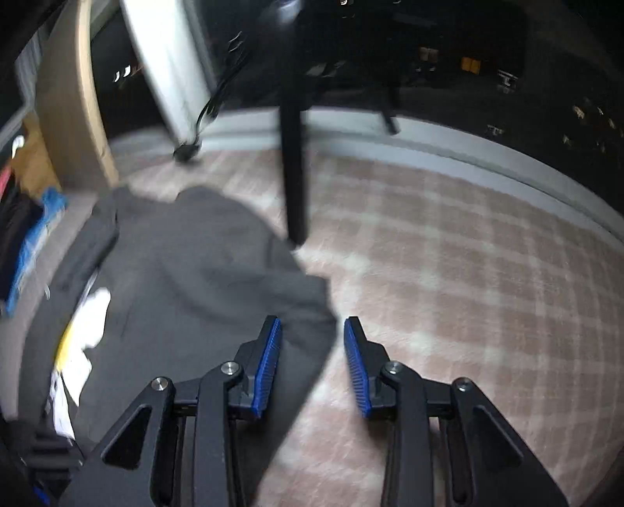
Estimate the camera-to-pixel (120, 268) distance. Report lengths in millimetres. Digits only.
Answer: 173
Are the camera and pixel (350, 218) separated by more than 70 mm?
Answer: yes
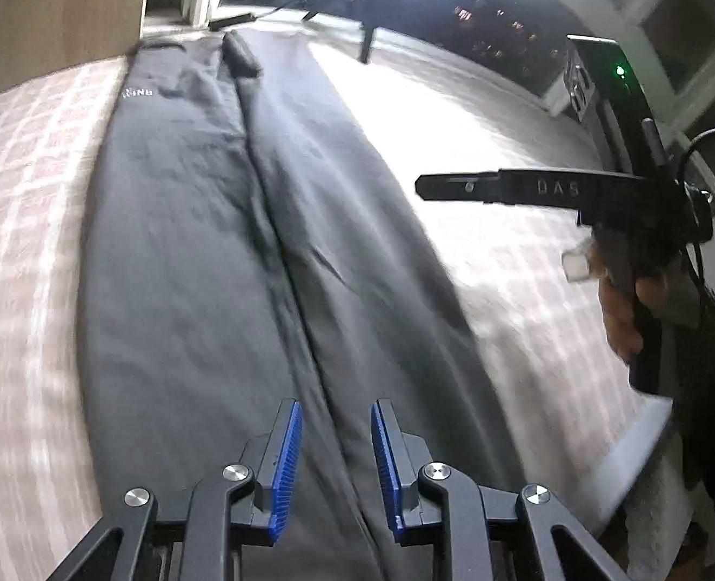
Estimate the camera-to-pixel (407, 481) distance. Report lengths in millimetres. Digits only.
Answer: 72
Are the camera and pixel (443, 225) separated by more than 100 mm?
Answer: yes
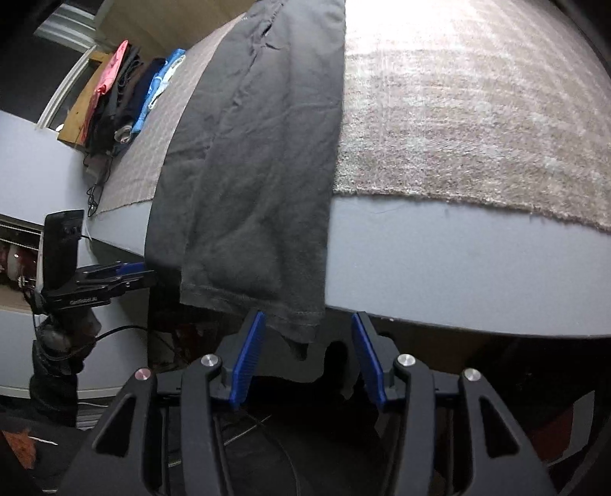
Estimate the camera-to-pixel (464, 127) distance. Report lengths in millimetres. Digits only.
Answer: 106
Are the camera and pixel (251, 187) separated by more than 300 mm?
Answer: no
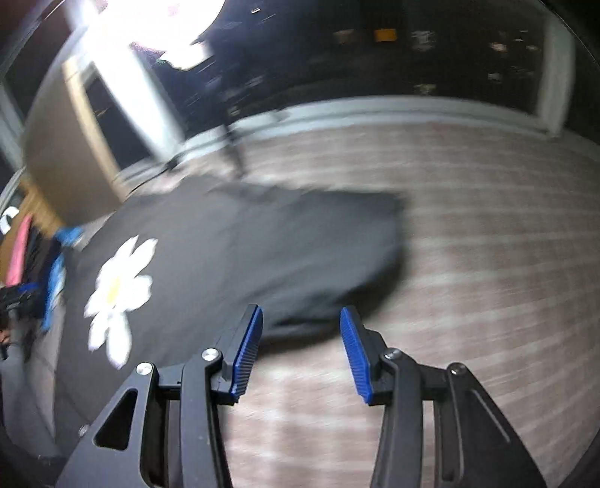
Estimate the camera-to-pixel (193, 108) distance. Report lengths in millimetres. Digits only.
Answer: 392
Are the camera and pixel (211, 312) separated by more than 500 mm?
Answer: no
